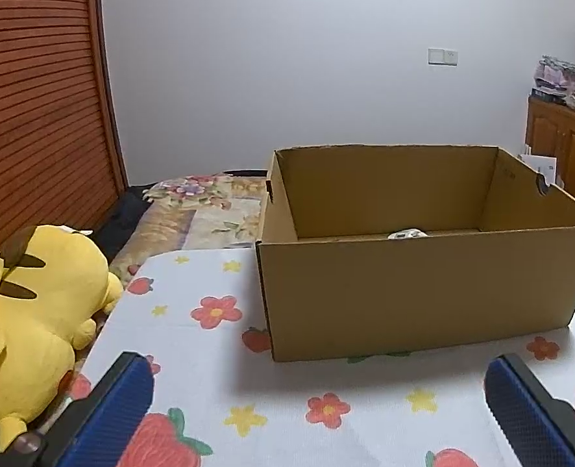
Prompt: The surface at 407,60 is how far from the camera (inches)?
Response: About 76.2 in

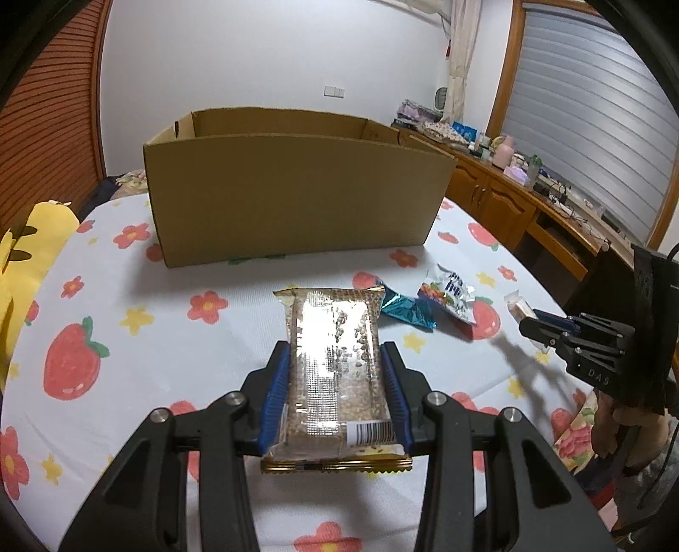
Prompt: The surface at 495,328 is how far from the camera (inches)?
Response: About 9.1 in

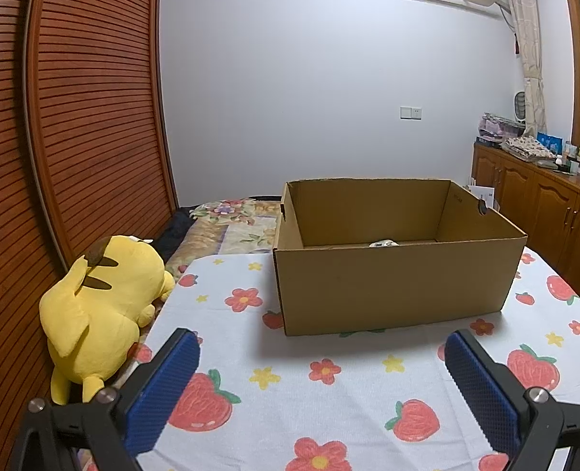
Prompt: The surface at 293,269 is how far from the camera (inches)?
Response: About 11.5 in

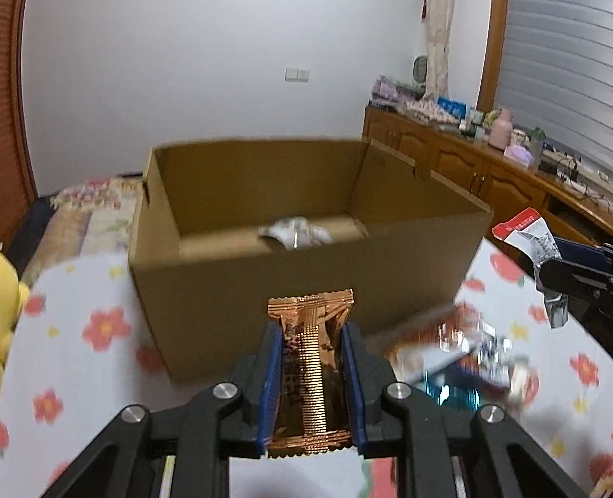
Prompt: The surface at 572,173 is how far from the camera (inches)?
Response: About 43.1 in

